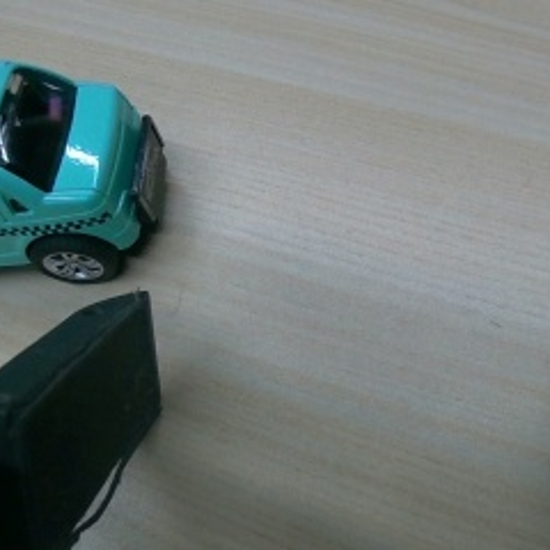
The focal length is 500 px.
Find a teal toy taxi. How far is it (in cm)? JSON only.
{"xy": [10, 156], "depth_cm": 8.7}
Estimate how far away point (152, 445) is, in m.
0.09
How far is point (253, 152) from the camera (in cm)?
12.7
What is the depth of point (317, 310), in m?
0.11
